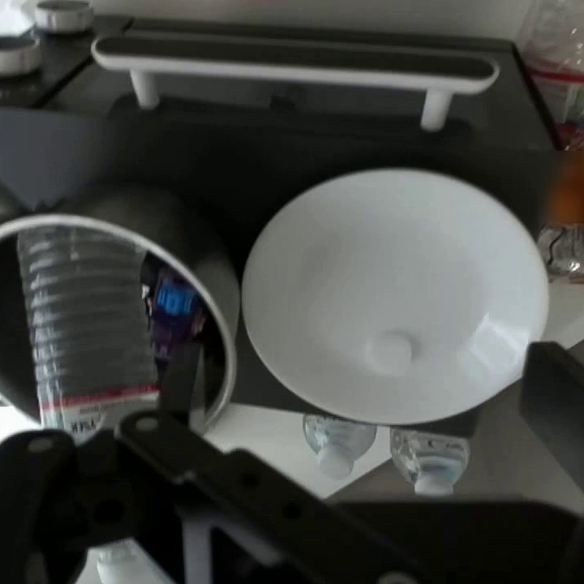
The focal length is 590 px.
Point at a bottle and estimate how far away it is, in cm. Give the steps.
Pixel: (431, 455)
Opposite edges: (392, 459), (465, 469)
Span in pixels = √((465 - 392)² + (469 - 459)²) = 74 px
Actual span ≈ 5.7 cm
Depth = focal length × actual span / span in pixels = 590 × 5.7 / 74 = 45.4 cm
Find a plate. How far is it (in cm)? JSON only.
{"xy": [395, 281], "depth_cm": 34.2}
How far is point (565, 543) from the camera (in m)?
0.09
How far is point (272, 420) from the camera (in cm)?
69.0
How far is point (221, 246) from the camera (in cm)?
35.0
